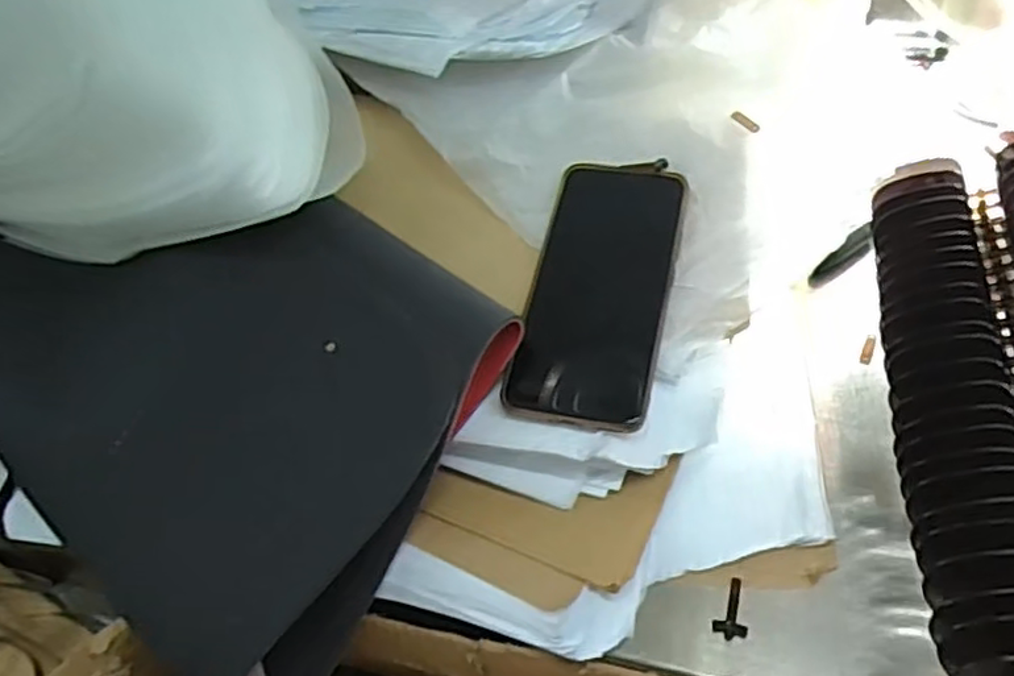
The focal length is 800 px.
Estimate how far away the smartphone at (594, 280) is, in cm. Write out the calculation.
Edges: (622, 165), (571, 425)
True size across the view ≈ 14.7 cm
Size in the image = sqrt((622 - 571)^2 + (425 - 165)^2) = 265 px
Distance = focal length * true size / size in the image = 800 * 14.7 / 265 = 44.4 cm
